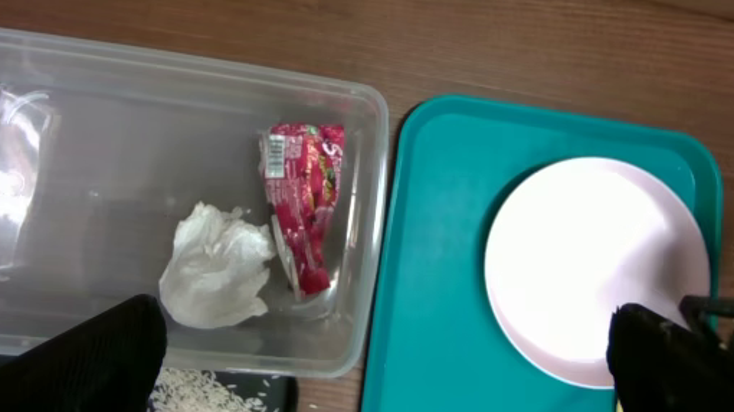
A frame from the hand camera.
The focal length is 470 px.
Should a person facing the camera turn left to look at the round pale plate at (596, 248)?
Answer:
Yes.
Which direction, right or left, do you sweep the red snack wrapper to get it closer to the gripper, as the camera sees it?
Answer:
Right.
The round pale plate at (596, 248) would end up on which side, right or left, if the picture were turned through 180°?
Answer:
Left.
